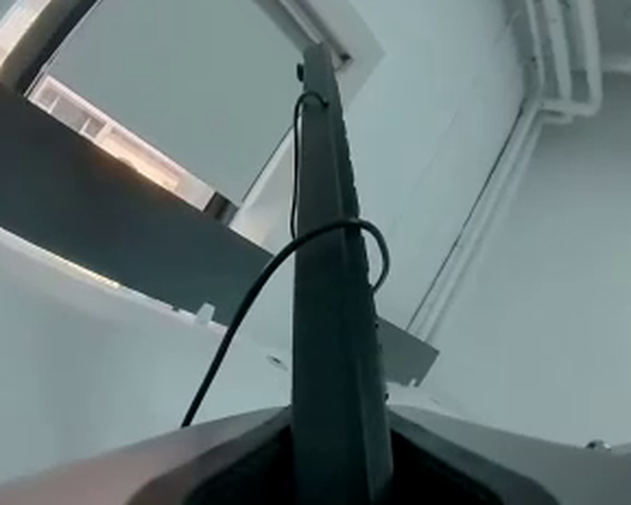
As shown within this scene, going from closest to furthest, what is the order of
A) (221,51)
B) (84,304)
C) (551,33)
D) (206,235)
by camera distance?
1. (84,304)
2. (206,235)
3. (221,51)
4. (551,33)

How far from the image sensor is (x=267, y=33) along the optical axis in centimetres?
91.8

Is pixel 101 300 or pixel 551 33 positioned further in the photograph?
pixel 551 33

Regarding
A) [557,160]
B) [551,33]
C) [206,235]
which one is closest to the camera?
[206,235]

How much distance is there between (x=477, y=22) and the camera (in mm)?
1227

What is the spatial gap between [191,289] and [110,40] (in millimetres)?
671

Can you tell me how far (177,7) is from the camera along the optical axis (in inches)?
29.22

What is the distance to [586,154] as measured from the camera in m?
1.656

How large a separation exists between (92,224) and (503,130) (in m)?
1.975

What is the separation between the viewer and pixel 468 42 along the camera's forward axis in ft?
4.032

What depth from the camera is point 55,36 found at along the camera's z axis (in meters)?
0.621

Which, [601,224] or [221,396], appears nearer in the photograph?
[221,396]

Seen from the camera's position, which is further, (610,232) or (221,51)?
(610,232)

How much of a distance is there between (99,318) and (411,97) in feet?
3.852

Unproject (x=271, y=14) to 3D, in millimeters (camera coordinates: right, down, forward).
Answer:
(-145, -751, 901)

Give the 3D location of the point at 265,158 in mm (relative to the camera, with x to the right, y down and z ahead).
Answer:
(-170, -315, 1073)

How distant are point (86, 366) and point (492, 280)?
1907 millimetres

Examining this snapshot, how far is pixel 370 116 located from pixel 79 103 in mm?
858

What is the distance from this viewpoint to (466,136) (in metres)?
1.432

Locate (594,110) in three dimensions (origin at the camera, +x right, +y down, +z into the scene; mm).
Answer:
(1627, -836, 1463)

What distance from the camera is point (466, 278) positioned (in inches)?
66.05

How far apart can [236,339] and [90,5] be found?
97.7 cm

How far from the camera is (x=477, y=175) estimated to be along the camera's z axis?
5.284 ft
